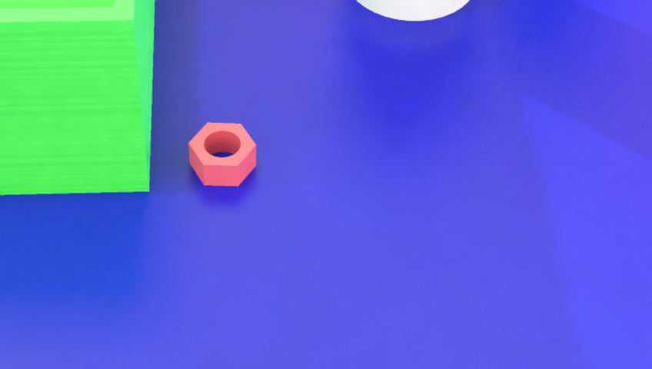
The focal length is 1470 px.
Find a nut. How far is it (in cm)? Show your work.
Position in the image: (220, 142)
Endpoints: (189, 154), (255, 154)
Apparent span = 255 - 189 = 66 px
Actual span: about 2.2 cm
Depth = focal length * actual span / apparent span = 1470 * 2.2 / 66 = 49.0 cm
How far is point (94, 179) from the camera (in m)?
0.479
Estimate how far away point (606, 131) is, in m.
0.510
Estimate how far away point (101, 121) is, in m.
0.459
